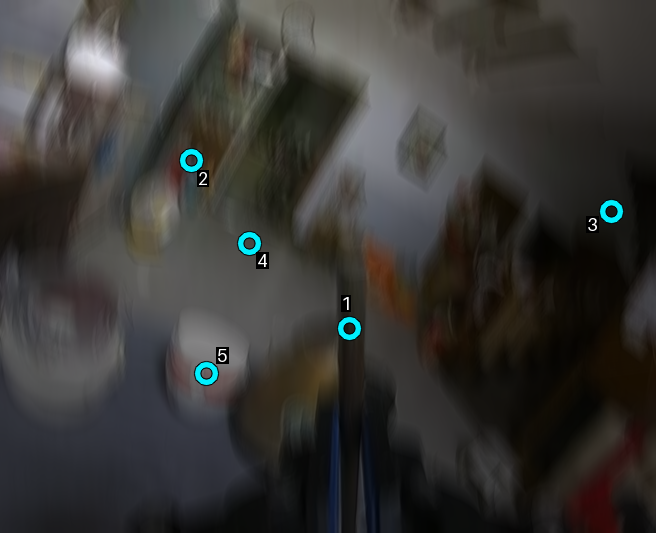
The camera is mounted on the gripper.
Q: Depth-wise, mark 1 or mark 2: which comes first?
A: mark 1
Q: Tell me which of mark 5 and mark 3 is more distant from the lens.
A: mark 3
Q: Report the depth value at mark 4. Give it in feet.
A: 12.2 ft
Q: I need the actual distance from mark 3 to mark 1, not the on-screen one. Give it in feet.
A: 20.6 ft
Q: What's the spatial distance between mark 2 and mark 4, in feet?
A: 3.8 ft
